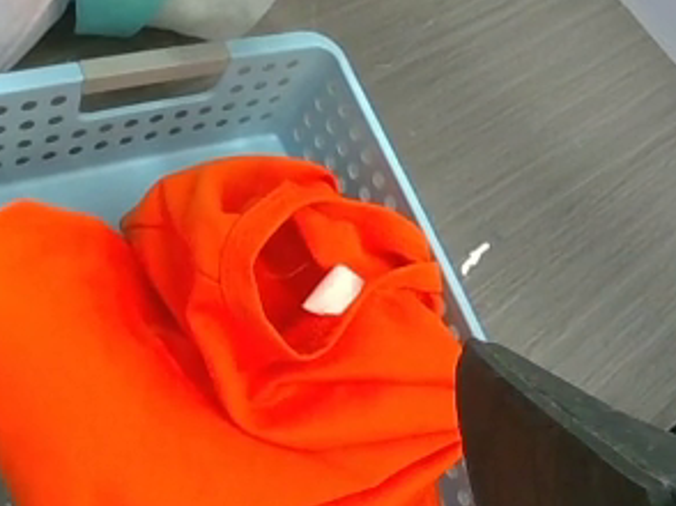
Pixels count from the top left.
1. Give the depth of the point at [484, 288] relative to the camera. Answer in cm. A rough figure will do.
57 cm.
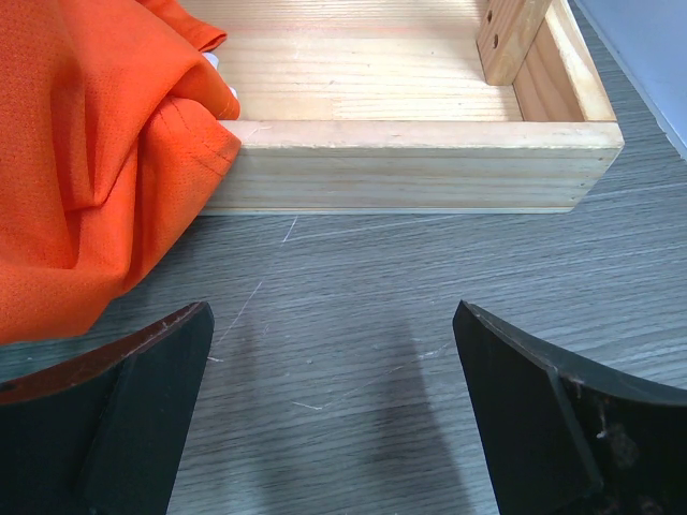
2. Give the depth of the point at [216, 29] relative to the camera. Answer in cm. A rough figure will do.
28 cm.
